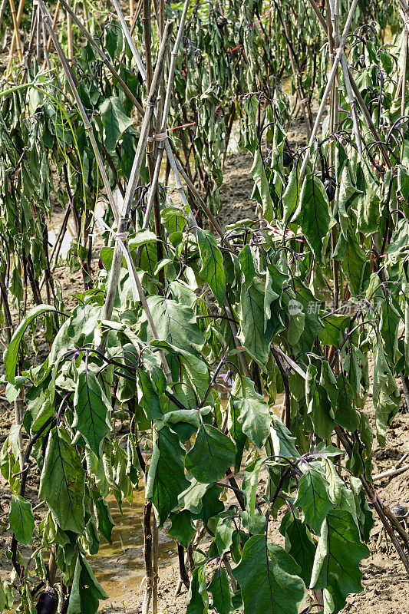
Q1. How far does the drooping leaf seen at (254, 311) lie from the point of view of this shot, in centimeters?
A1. 179.5 cm

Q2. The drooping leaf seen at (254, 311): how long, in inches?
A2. 7.9 in

